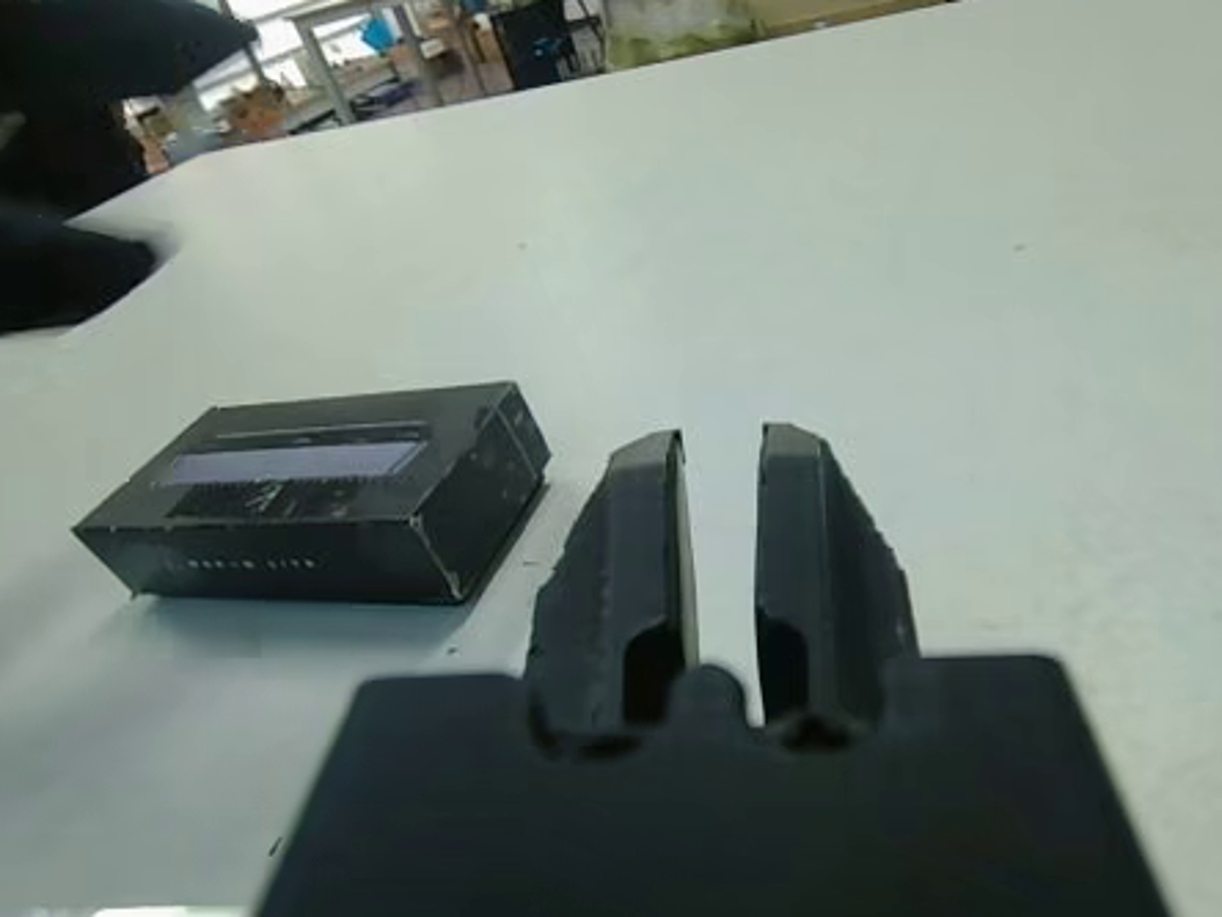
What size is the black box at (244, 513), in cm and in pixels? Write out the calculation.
Real size ≈ 12.5 cm
Edges: (75, 528), (541, 487)
Size in pixels = √((541 - 75)² + (528 - 487)²) = 468 px
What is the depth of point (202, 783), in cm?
16.4
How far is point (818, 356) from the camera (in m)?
0.24
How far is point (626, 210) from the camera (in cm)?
40.4
